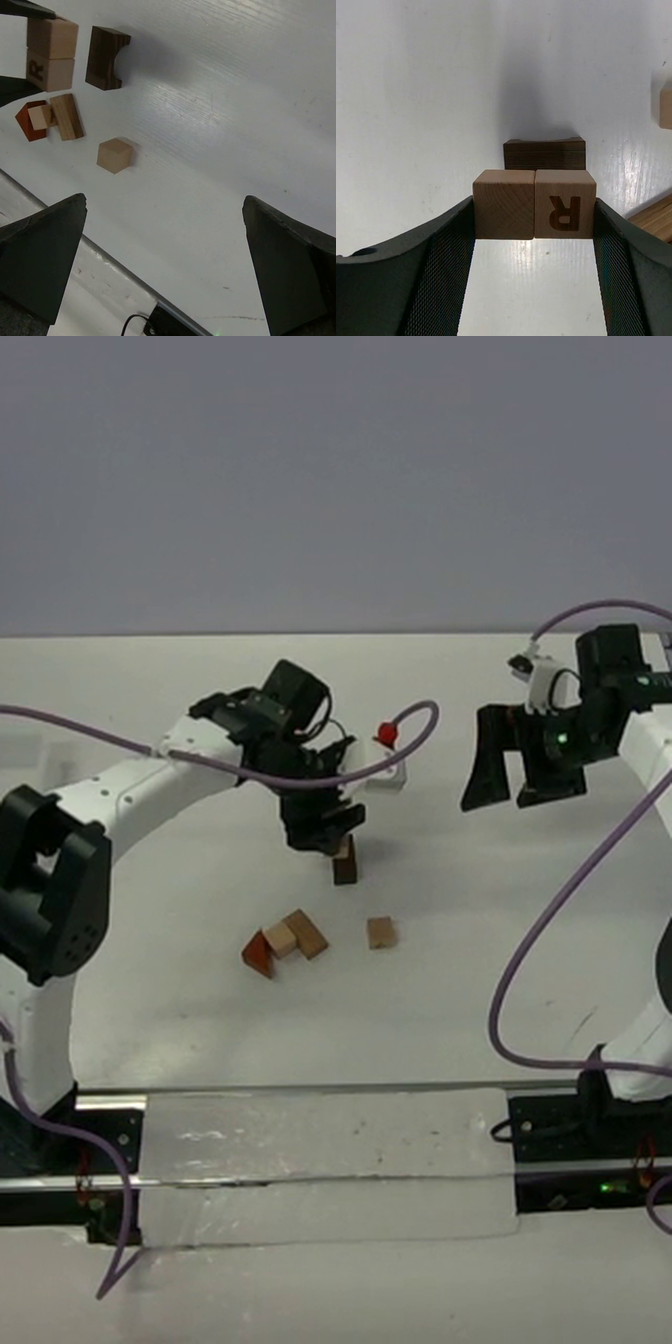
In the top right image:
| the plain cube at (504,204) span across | 1 in |
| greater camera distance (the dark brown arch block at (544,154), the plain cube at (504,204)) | The dark brown arch block |
